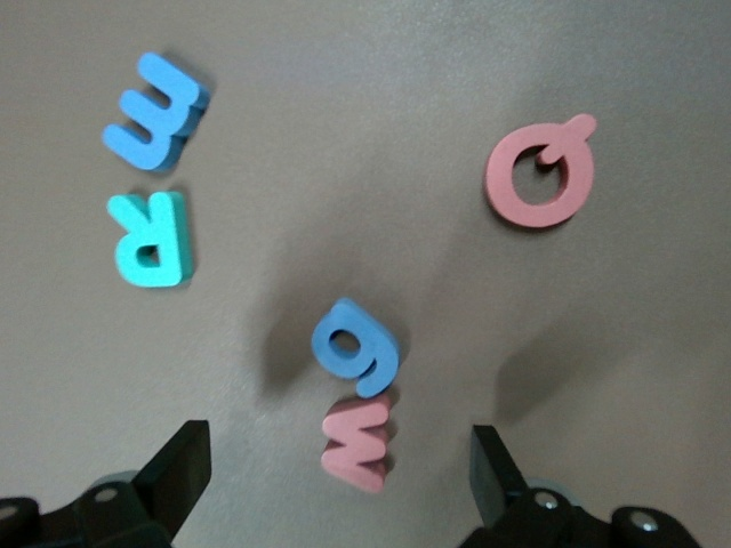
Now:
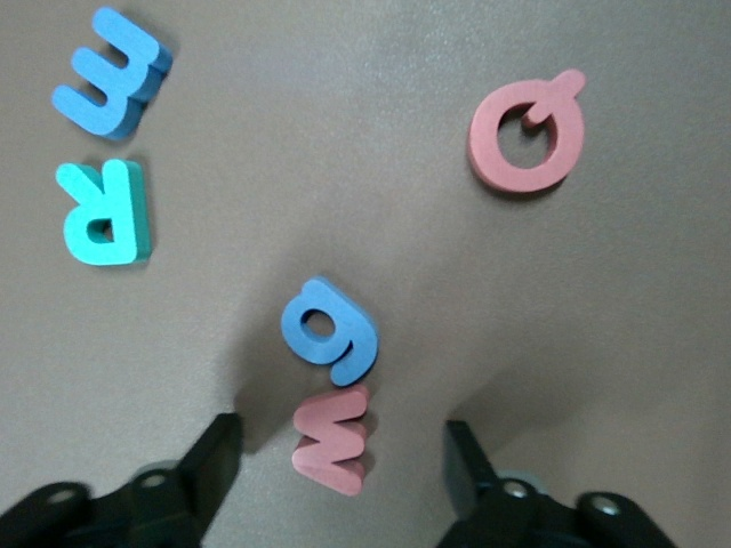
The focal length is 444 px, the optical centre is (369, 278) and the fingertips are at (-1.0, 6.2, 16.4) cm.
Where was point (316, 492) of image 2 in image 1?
[342, 489]
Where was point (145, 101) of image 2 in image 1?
[186, 136]
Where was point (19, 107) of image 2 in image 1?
[73, 143]
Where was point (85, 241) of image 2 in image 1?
[134, 265]
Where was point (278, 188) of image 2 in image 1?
[307, 218]
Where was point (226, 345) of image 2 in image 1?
[261, 357]
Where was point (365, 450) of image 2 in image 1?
[387, 453]
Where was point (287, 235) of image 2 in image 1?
[316, 260]
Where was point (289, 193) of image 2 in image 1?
[318, 222]
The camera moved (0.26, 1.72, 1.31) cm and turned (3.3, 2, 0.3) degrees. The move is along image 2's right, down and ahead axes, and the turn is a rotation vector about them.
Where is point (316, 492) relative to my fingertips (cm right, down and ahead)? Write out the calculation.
Match in image 1: (342, 489)
Lens distortion: small
Corrected for the turn = (342, 489) rotated by (-3.3, -2, -0.3) degrees = (327, 522)
Parallax in y = 522 - 492 = 30 px
Pixels from centre = 522 - 278 = 244 px
Depth = (focal length · move down - pixels from centre · move ahead) / parallax = (444 · 1.72 - 244 · 1.31) / 30 = (763.68 - 319.64) / 30 = 444.04 / 30 = 14.8 cm
Right of the camera = (x - centre x) · depth / focal length = (316 - 369) · 14.8 / 444 = -1.8 cm
Down from the camera = (y - centre y) · depth / focal length = (492 - 278) · 14.8 / 444 = 7.1 cm
From the fingertips = (right, down, depth) - fingertips = (-1.8, 7.1, 14.8) - (-1.0, 6.2, 16.4) = (-0.8, 0.9, -1.6) cm
Would closing now pinch that exact spot? yes
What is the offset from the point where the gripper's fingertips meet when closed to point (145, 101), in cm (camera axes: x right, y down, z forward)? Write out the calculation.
Match in image 1: (186, 136)
Lens distortion: small
Corrected for the turn = (186, 136) rotated by (-3.3, -2, -0.3) degrees = (170, 163)
Parallax in y = 163 - 101 = 62 px
Pixels from centre = 163 - 278 = -115 px
Depth = (focal length · move down - pixels from centre · move ahead) / parallax = (444 · 1.72 - (-115) · 1.31) / 62 = (763.68 - (-150.65)) / 62 = 914.33 / 62 = 14.7 cm
Right of the camera = (x - centre x) · depth / focal length = (145 - 369) · 14.7 / 444 = -7.4 cm
Down from the camera = (y - centre y) · depth / focal length = (101 - 278) · 14.7 / 444 = -5.9 cm
From the fingertips = (right, down, depth) - fingertips = (-7.4, -5.9, 14.7) - (-1.0, 6.2, 16.4) = (-6.4, -12.1, -1.7) cm
Would closing now pinch that exact spot? no
